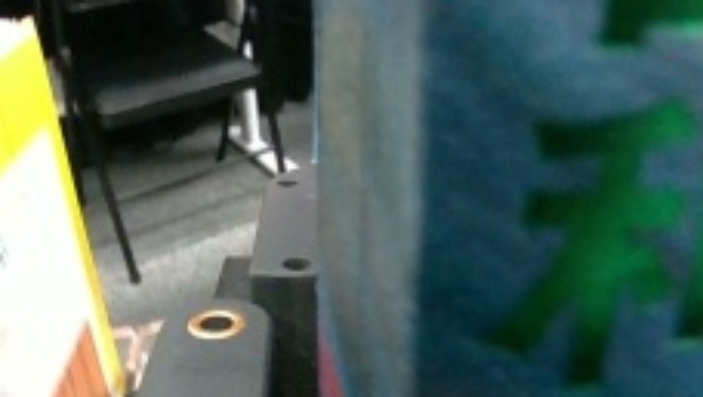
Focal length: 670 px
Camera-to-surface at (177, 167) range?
Approx. 1.92m.

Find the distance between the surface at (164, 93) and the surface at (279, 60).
Approx. 0.76m.

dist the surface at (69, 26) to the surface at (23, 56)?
Approx. 1.28m.

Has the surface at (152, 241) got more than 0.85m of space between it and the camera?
Yes.

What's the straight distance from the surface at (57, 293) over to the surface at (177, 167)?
Approx. 1.83m.

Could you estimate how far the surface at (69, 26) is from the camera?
Approx. 1.29m.

